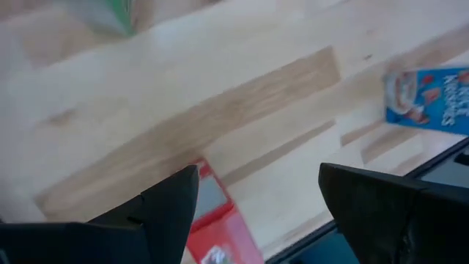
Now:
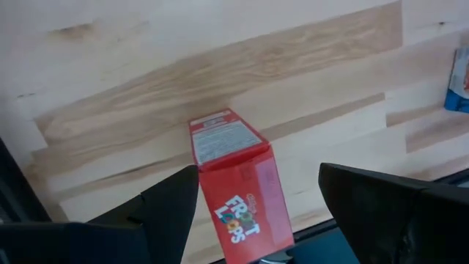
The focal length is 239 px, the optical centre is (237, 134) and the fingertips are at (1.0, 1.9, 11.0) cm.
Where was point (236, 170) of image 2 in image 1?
[212, 228]
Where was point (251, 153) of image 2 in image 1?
[217, 212]
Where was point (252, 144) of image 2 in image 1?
[219, 206]
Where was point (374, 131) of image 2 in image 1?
[332, 152]
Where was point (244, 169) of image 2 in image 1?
[217, 226]
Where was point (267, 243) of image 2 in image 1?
out of view
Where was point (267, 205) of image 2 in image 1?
[240, 249]
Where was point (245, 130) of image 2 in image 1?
[215, 187]
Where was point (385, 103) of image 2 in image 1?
[337, 126]
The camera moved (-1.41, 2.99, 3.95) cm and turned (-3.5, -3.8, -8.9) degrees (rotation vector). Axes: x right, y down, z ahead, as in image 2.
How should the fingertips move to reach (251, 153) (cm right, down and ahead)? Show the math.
In image 1: (217, 212)
Lens distortion: small
With the camera's turn undone = (217, 212) rotated by (3.5, 3.8, 8.9) degrees = (223, 193)
Parallax in y = 193 - 153 = 40 px
Pixels from centre = 193 - 134 = 59 px
Depth = (focal length · move down - pixels from centre · move ahead) / parallax = (239 · 2.99 - 59 · 3.95) / 40 = (714.61 - 233.05) / 40 = 481.56 / 40 = 12.0 cm
Right of the camera = (x - centre x) · depth / focal length = (251 - 237) · 12.0 / 239 = 0.7 cm
Down from the camera = (y - centre y) · depth / focal length = (153 - 134) · 12.0 / 239 = 1.0 cm
Offset = (right, down, depth) - fingertips = (0.7, 1.0, 12.0) - (1.0, 1.9, 11.0) = (-0.3, -0.9, 1.0) cm
Between the fingers? maybe
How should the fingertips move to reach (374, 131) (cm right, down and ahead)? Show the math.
In image 1: (332, 152)
Lens distortion: small
With the camera's turn undone = (332, 152) rotated by (3.5, 3.8, 8.9) degrees = (347, 154)
Parallax in x = 347 - 374 = -27 px
Pixels from centre = 347 - 237 = 110 px
Depth = (focal length · move right - pixels from centre · move ahead) / parallax = (239 · (-1.41) - 110 · 3.95) / (-27) = (-336.99 - 434.5) / (-27) = -771.49 / (-27) = 28.6 cm
Right of the camera ≈ 16.7 cm
Down from the camera ≈ -0.4 cm
Offset = (right, down, depth) - fingertips = (16.7, -0.4, 28.6) - (1.0, 1.9, 11.0) = (15.7, -2.3, 17.6) cm
Between the fingers? no
